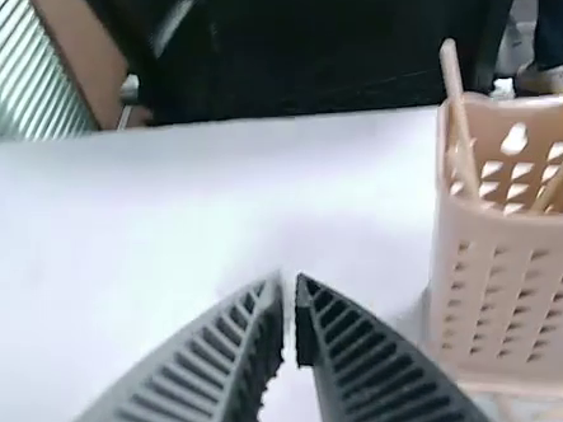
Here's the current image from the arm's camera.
[request] The spot at pixel (76, 276) is it farther from camera than the spot at pixel (524, 221)?
[reply] Yes
[request] Compare the spot at pixel (256, 247) with the spot at pixel (206, 89): which one is closer to the camera?
[reply] spot at pixel (256, 247)
[request] Judge whether the spot at pixel (296, 371) lies more than 250 millimetres away from the camera.
[reply] Yes
[request] What is the direct line distance between the spot at pixel (524, 221) and the spot at pixel (296, 371) (millimetres)? Digits only.
[reply] 182
